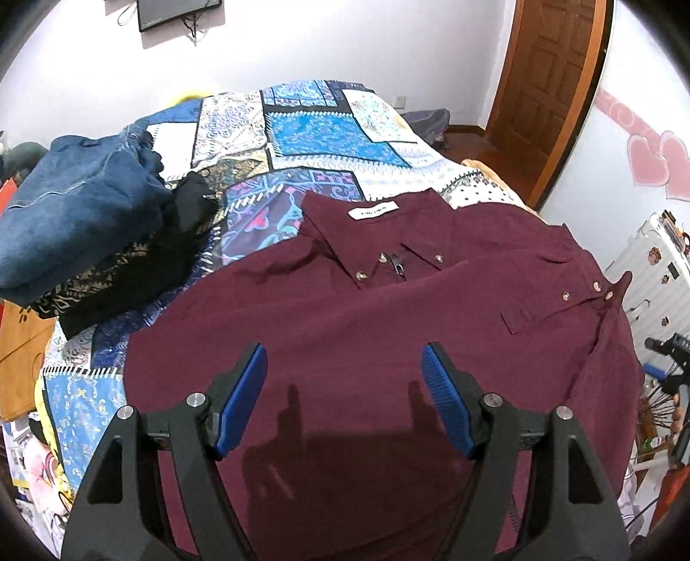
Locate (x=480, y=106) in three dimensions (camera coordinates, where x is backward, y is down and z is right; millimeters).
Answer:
(-1626, -1426, 1108)

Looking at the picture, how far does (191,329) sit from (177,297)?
0.053 m

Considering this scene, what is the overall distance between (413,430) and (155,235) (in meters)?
0.298

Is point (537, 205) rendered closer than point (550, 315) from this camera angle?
No

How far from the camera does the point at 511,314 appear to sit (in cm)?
20.5

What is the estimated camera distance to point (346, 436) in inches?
5.90

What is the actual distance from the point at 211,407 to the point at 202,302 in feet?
0.625

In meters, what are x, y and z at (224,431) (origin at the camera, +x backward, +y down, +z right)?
(-0.063, 0.044, -0.035)

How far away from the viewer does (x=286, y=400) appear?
0.169 metres

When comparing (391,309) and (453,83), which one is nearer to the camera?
(391,309)

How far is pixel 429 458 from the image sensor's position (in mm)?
134

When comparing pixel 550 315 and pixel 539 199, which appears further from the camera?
pixel 539 199

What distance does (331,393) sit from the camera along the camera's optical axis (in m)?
0.173

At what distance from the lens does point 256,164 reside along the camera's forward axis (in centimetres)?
35.9

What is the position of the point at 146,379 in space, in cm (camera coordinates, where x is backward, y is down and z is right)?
(-18.3, 9.2, -18.5)

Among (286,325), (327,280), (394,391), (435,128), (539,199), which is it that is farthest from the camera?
(435,128)

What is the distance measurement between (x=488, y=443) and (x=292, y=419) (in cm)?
13.8

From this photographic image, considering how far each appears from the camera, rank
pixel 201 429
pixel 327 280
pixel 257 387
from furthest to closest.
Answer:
pixel 327 280, pixel 257 387, pixel 201 429

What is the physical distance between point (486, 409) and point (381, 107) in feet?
2.539

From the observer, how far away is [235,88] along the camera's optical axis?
101.7 cm

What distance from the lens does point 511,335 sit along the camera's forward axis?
190 millimetres

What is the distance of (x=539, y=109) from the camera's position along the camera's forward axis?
3.850ft

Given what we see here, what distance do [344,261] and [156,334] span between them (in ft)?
0.671
